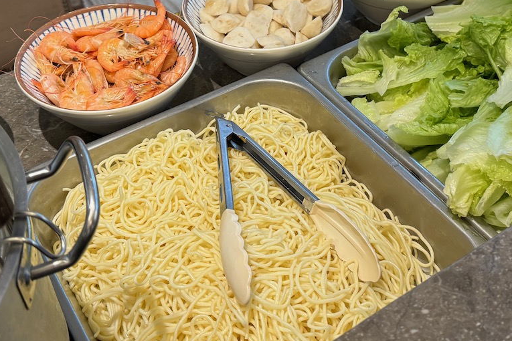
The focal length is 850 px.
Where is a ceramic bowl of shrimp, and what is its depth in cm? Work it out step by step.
Pixel: (106, 65)
Edge pixels: (18, 79), (197, 49)
Size in pixels = √((197 - 18)² + (79 - 49)²) = 181 px
Actual size ≈ 17.5 cm
Depth = focal length × actual size / size in pixels = 850 × 17.5 / 181 = 82.2 cm
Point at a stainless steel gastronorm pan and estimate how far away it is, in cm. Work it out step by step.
Pixel: (326, 85)
Edge pixels: (312, 59), (487, 237)
Size in pixels = √((487 - 312)² + (237 - 59)²) = 250 px
Actual size ≈ 24.7 cm
Depth = focal length × actual size / size in pixels = 850 × 24.7 / 250 = 84.0 cm
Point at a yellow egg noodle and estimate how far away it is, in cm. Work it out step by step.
Pixel: (189, 283)
Edge pixels: (92, 329), (369, 202)
Size in pixels = √((369 - 92)² + (329 - 202)²) = 305 px
Actual size ≈ 25.1 cm
Depth = focal length × actual size / size in pixels = 850 × 25.1 / 305 = 70.0 cm
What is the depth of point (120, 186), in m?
0.75
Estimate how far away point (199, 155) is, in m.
0.78
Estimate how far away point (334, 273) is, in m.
0.71
